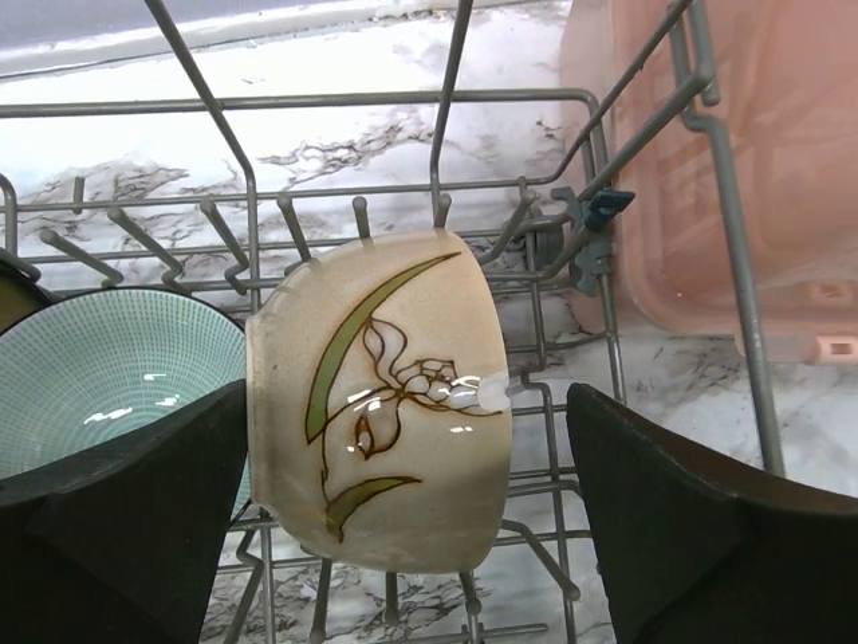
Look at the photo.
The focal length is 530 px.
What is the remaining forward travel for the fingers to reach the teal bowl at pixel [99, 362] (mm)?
46 mm
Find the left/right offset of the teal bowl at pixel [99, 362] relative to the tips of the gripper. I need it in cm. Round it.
left by 13 cm
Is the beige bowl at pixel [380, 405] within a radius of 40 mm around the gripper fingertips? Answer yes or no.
yes
